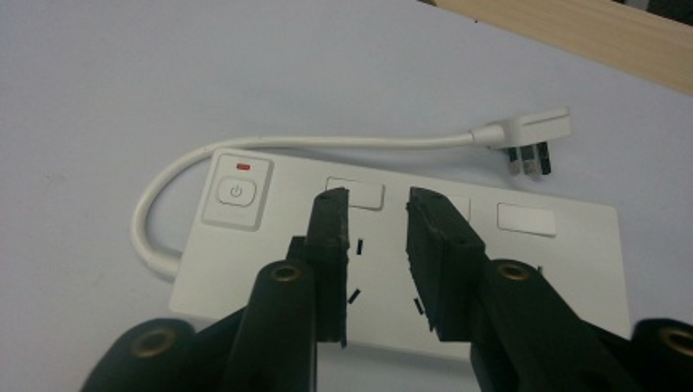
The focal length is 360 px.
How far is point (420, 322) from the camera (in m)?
0.16
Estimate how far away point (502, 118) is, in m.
0.23
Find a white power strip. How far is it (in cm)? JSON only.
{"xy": [554, 232], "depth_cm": 17.5}
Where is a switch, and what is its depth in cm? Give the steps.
Pixel: (523, 219)
Edges: (498, 216), (555, 224)
Apparent size = √((555 − 498)² + (224 − 216)²) = 58 px
Physical size ≈ 2.9 cm
Depth = focal length × physical size ÷ apparent size = 360 × 2.9 ÷ 58 = 18.0 cm
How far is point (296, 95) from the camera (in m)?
0.23
